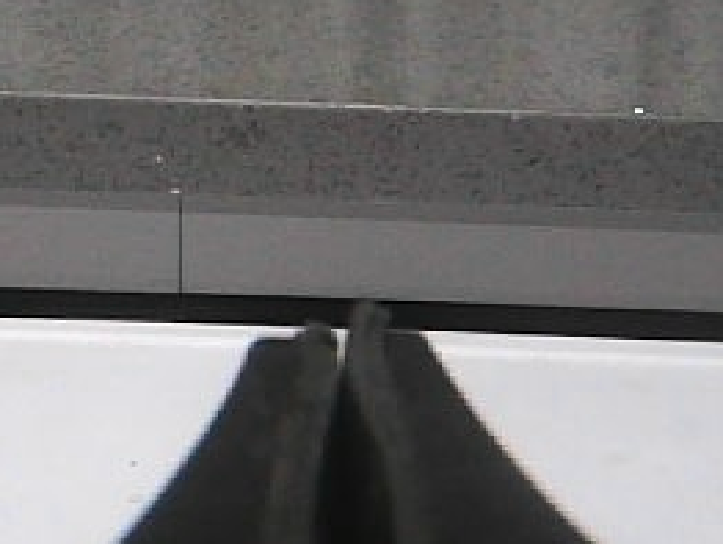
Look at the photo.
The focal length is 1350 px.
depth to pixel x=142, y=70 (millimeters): 531
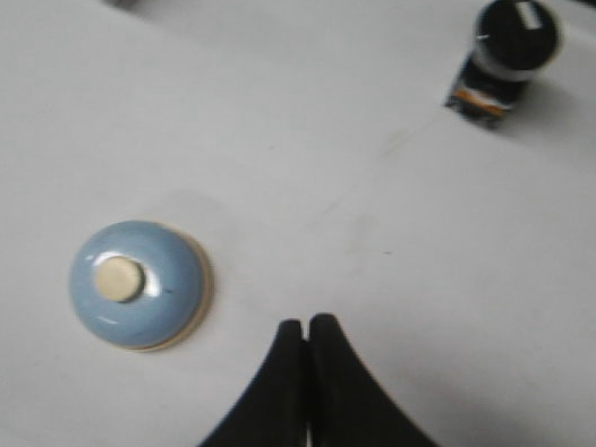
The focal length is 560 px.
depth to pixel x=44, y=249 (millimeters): 285
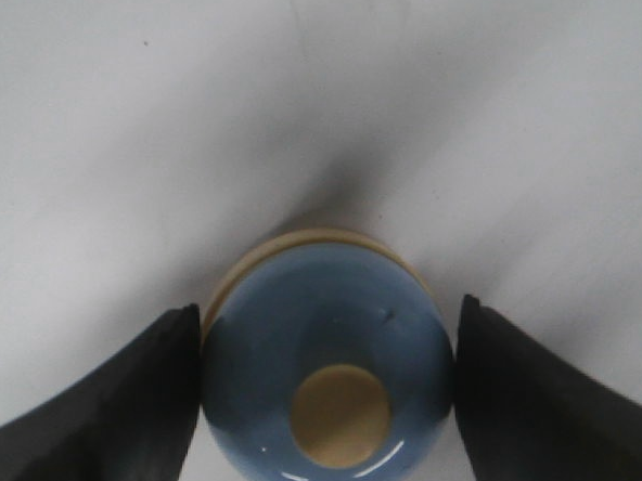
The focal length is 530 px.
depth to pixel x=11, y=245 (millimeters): 151
